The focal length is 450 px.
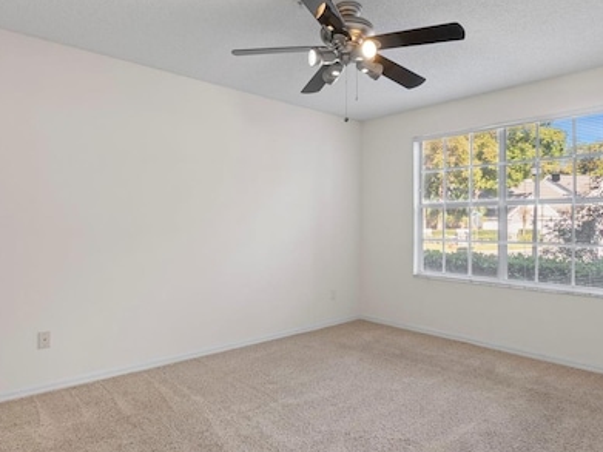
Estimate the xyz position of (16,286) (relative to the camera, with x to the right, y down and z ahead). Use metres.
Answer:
(-1.98, 0.42, 3.15)

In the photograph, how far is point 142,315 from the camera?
376cm

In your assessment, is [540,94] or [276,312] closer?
[540,94]

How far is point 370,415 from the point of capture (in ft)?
9.27

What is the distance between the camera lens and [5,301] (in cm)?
310

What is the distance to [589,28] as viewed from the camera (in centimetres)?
292

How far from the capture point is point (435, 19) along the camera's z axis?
2.82 m

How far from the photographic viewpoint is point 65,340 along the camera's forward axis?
11.0 ft

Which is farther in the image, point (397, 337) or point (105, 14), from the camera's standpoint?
point (397, 337)

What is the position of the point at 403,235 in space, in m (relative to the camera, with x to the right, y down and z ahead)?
(1.18, 0.11, 5.14)

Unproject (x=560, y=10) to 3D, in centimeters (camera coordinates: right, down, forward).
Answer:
(156, -129, 269)

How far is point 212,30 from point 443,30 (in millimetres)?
1571

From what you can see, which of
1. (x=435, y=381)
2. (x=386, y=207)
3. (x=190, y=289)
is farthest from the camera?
(x=386, y=207)

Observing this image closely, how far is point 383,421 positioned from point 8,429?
7.33ft

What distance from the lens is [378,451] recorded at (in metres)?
2.37

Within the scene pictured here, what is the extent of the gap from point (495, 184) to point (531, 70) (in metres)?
1.15

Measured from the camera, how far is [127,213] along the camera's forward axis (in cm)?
368

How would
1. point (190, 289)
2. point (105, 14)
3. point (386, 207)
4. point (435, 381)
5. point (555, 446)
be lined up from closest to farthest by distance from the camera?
point (555, 446), point (105, 14), point (435, 381), point (190, 289), point (386, 207)

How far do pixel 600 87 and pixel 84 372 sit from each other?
470cm

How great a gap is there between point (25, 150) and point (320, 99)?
269cm

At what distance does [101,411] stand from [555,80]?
14.5ft

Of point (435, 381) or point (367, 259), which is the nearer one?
point (435, 381)

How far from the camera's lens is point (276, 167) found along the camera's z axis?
4.74 m
